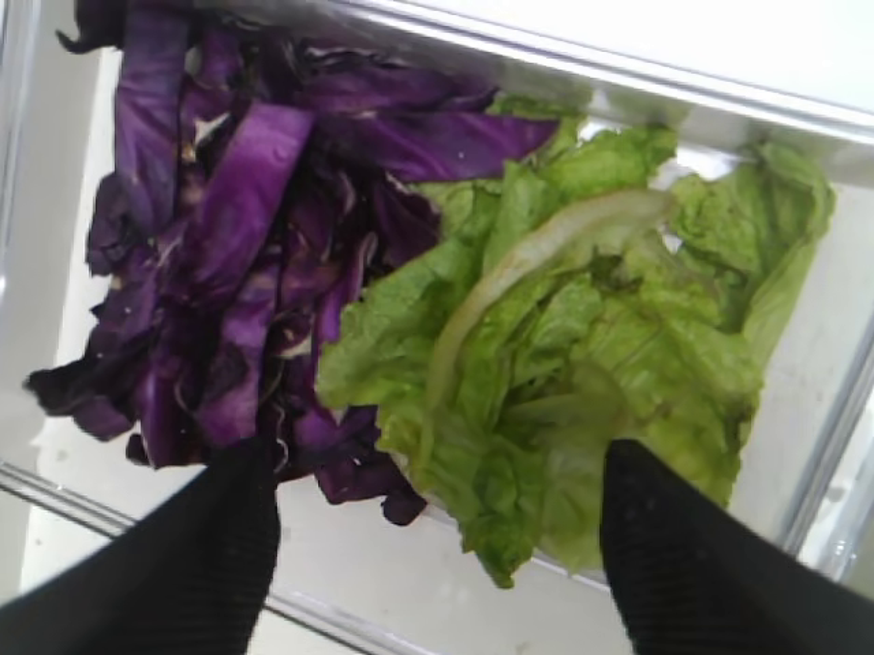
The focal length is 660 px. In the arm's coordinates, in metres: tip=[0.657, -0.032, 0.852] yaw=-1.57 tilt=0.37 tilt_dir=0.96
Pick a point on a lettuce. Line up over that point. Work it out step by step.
Lettuce: at (586, 369)
Spot straight below the gripper: (490, 419)
Gap right in the image ≈ 0.021 m
Gap up in the image ≈ 0.010 m
Image right, in the arm's axes = (cos(yaw), sin(yaw)) = (cos(-1.57), sin(-1.57)) = (0.001, -1.000)
Image up, in the arm's axes = (-sin(yaw), cos(yaw)) = (1.000, 0.001)
Move = gap right × image right + gap up × image up = 0.021 × (0.001, -1.000) + 0.010 × (1.000, 0.001) = (0.010, -0.021) m
Target = tip + move = (0.657, -0.032) + (0.010, -0.021) = (0.667, -0.053) m
Length of the move = √(0.010² + (-0.021)²) = 0.023 m
Already lined up (within 0.02 m)? 0.023 ≥ 0.02, so no
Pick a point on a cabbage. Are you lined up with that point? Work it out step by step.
Cabbage: at (232, 232)
Spot straight below the gripper: (490, 419)
Gap right in the image ≈ -0.070 m
Gap up in the image ≈ 0.042 m
Image right, in the arm's axes = (cos(yaw), sin(yaw)) = (cos(-1.57), sin(-1.57)) = (0.001, -1.000)
Image up, in the arm's axes = (-sin(yaw), cos(yaw)) = (1.000, 0.001)
Move = gap right × image right + gap up × image up = -0.070 × (0.001, -1.000) + 0.042 × (1.000, 0.001) = (0.042, 0.070) m
Target = tip + move = (0.657, -0.032) + (0.042, 0.070) = (0.699, 0.038) m
Length of the move = √(0.042² + 0.070²) = 0.082 m
Lined up (within 0.02 m)? 0.082 ≥ 0.02, so no
